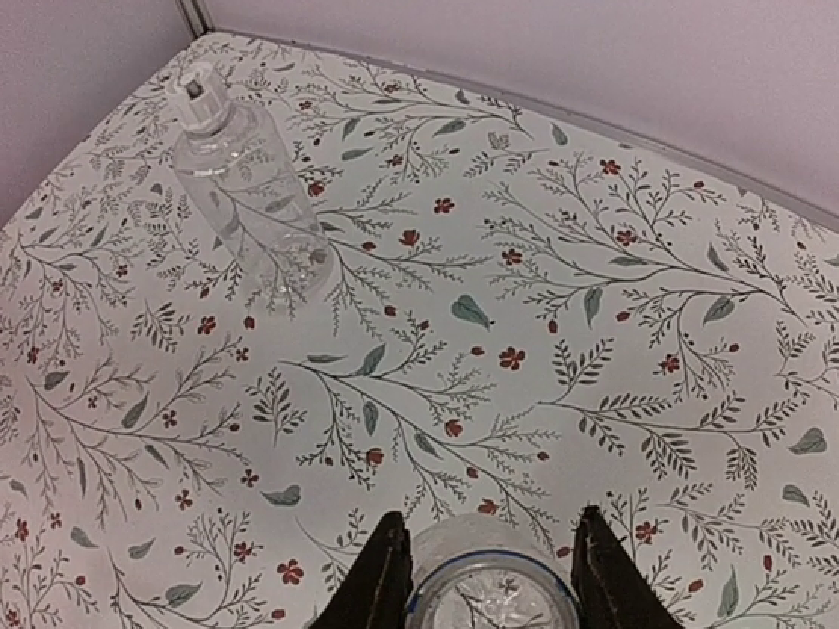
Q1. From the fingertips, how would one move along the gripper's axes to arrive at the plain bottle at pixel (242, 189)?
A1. 0.14 m left / 0.01 m up / 0.21 m forward

